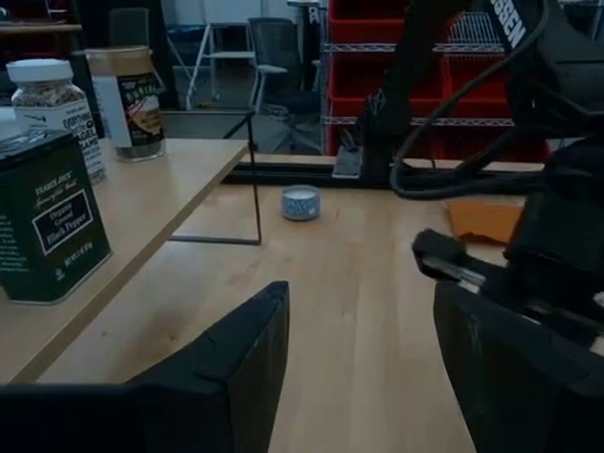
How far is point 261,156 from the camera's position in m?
0.905

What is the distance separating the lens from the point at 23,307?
229 millimetres

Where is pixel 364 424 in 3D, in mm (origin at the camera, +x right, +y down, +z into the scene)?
(49, 157, 317)

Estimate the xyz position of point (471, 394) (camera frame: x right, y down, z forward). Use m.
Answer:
(0.036, 0.036, 0.084)

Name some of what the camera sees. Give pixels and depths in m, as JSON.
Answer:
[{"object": "dark green tin", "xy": [33, 215], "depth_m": 0.214}]

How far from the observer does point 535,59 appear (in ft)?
0.985

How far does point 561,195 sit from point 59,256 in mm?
294

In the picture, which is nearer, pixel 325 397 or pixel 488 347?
pixel 488 347

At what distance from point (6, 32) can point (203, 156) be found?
338.8cm

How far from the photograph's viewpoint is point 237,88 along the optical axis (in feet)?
14.784

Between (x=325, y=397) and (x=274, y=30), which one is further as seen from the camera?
(x=274, y=30)

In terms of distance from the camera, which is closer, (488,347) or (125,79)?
(488,347)

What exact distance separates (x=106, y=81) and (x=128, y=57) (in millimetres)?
32

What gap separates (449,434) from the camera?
0.305 metres

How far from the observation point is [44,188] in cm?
21.9

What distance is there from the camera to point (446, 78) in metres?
2.078

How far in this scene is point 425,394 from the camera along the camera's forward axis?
13.37 inches

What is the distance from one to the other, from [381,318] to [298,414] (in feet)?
0.469
